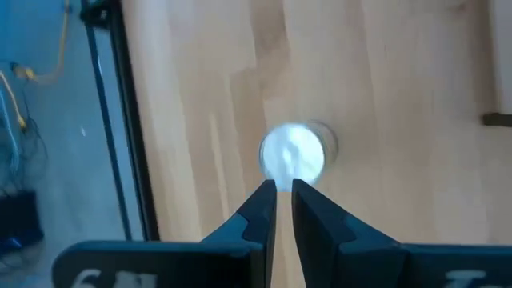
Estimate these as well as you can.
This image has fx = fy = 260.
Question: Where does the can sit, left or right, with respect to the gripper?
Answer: Right

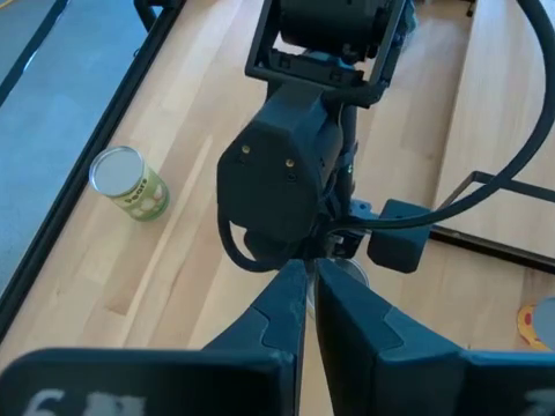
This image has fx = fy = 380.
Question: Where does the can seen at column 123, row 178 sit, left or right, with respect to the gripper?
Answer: Left

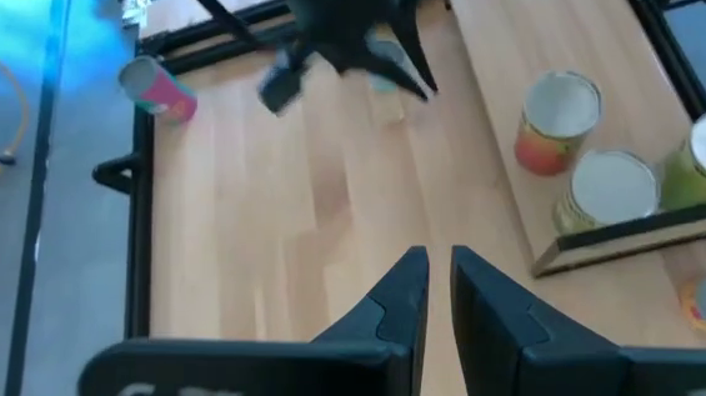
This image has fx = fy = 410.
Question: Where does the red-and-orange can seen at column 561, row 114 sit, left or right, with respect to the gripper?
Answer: Right

